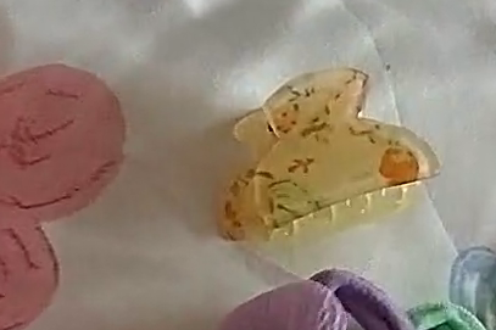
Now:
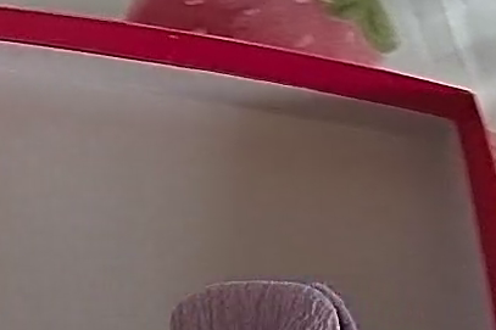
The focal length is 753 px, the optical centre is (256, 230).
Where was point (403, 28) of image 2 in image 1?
out of view
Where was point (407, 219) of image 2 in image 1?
out of view
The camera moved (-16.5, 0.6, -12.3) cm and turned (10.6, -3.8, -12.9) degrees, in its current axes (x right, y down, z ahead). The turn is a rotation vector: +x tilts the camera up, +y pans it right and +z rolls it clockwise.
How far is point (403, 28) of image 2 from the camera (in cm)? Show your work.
Match in image 1: out of view, so can't triangulate
Depth by eye ≈ 31.9 cm
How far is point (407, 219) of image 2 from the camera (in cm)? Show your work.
Match in image 1: out of view, so can't triangulate
Depth by eye ≈ 26.2 cm
